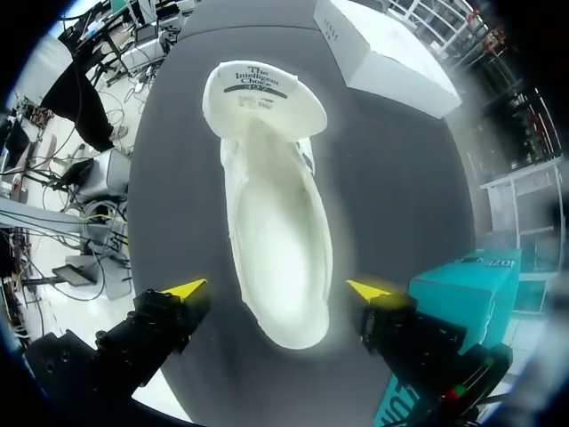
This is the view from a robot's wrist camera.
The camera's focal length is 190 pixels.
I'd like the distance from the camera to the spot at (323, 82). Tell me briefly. 26.5 cm from the camera.
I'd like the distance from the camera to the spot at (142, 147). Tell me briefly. 22.1 cm from the camera.
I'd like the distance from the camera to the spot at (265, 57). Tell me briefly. 26.3 cm from the camera.
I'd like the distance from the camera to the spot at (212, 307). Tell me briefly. 20.4 cm from the camera.
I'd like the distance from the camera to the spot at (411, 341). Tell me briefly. 4.4 cm from the camera.
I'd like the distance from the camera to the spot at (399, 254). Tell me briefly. 23.7 cm from the camera.
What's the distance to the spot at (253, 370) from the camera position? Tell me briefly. Approximately 19.6 cm.
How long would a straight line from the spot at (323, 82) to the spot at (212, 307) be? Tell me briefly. About 38.9 cm apart.
